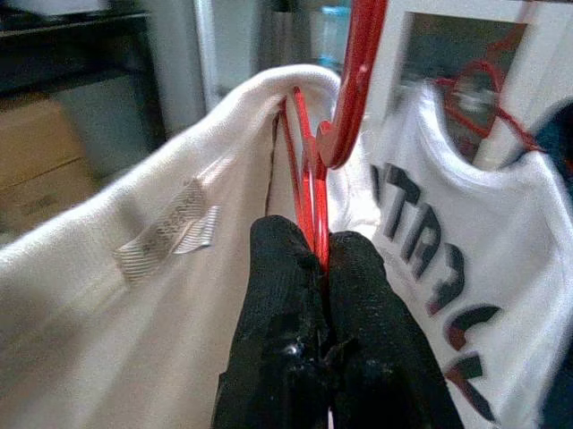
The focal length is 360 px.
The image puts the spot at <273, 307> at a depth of 6.3 cm.
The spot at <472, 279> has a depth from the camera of 36.1 cm.
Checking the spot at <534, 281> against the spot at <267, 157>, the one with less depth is the spot at <267, 157>.
